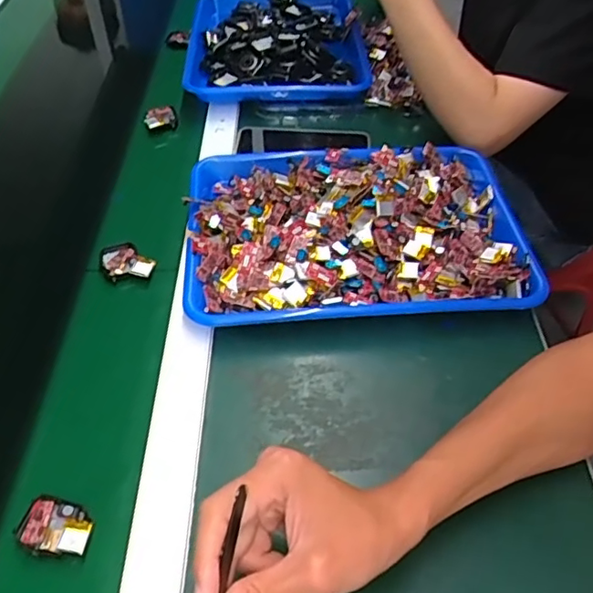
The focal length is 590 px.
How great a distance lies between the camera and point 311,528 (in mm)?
318

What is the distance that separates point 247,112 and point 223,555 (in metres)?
0.610

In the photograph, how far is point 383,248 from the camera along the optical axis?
0.562 metres

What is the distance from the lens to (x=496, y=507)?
1.362 feet

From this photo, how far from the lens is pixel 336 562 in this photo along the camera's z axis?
31.0 centimetres

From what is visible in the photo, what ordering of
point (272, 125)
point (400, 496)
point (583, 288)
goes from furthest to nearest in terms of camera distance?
1. point (583, 288)
2. point (272, 125)
3. point (400, 496)

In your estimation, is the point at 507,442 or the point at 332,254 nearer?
the point at 507,442

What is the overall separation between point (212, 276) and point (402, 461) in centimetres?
23.6

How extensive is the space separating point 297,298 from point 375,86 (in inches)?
15.59

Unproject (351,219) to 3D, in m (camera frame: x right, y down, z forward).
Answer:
(0.053, -0.074, 0.563)

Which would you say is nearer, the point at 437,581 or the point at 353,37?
the point at 437,581

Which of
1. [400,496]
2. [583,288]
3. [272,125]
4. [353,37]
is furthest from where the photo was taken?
[583,288]

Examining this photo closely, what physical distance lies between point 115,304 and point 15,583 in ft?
0.842

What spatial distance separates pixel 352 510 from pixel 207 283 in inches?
10.86

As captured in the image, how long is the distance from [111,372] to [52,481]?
0.358 ft

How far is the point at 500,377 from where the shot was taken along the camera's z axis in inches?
19.78

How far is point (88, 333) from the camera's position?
1.778ft

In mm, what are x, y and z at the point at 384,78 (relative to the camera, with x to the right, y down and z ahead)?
(118, -291, 786)

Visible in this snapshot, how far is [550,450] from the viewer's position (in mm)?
408

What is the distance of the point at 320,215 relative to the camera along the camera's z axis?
1.914 ft

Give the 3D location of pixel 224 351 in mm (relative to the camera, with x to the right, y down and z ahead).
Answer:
(-63, 48, 513)

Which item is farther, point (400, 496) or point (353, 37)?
point (353, 37)

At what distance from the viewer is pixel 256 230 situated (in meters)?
0.565
